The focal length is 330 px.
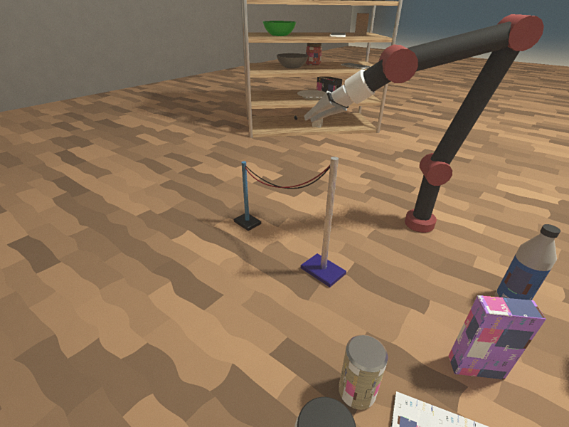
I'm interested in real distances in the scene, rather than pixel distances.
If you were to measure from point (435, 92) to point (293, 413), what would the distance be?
259.7 cm

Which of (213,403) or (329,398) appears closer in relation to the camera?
(329,398)

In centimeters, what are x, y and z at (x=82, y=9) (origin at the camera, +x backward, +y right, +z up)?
(-211.6, -130.5, 131.9)

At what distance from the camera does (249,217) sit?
1.011 m

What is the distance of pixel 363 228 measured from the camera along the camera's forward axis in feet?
3.308

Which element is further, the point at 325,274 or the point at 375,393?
the point at 325,274

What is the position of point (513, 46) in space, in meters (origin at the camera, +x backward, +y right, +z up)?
(-0.715, 0.501, 0.364)

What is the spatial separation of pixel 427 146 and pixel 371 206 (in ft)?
2.225

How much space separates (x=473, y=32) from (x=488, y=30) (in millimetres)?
31

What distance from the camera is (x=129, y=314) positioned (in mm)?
728

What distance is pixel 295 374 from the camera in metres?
0.615

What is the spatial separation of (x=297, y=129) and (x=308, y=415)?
1.478 m

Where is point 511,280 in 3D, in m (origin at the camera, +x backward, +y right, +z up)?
(-0.725, 0.504, -0.149)

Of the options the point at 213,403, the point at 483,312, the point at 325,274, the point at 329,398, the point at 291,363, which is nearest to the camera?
the point at 329,398

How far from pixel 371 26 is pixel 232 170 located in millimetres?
1115

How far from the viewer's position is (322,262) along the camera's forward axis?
82.3 cm

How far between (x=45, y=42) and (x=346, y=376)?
253.8 cm

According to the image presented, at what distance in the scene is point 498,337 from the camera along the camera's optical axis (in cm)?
55.2

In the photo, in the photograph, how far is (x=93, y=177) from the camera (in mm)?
1271

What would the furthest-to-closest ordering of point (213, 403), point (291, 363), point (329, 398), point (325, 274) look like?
point (325, 274) > point (291, 363) > point (213, 403) > point (329, 398)

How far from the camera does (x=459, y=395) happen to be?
0.587m

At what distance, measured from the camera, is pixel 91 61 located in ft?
7.403
